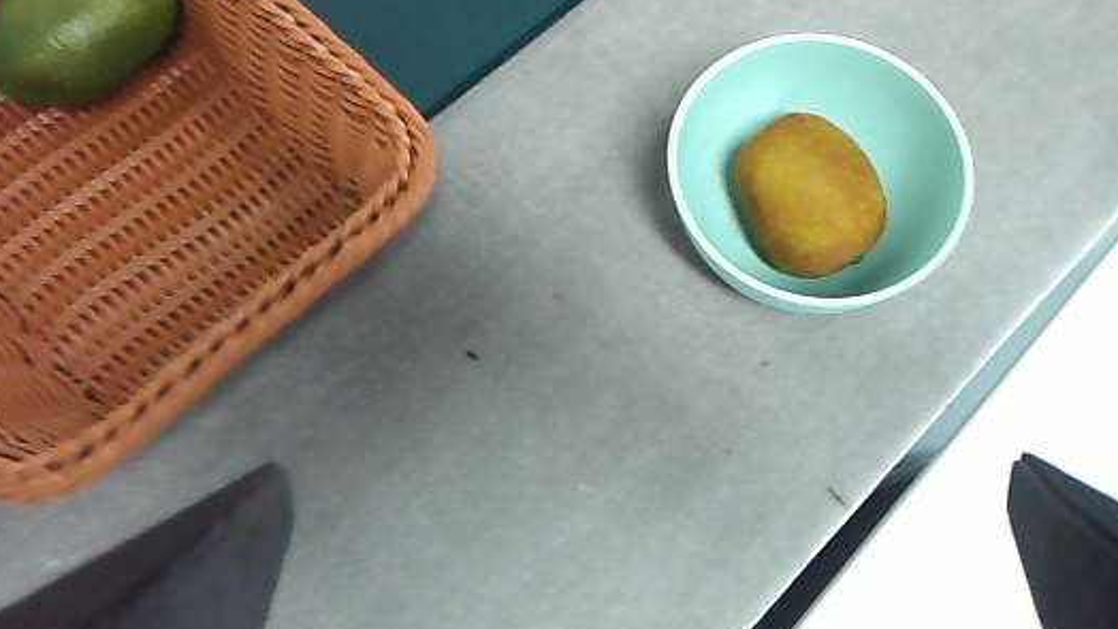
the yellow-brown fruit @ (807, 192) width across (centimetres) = 5.7
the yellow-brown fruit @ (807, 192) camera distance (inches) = 15.3
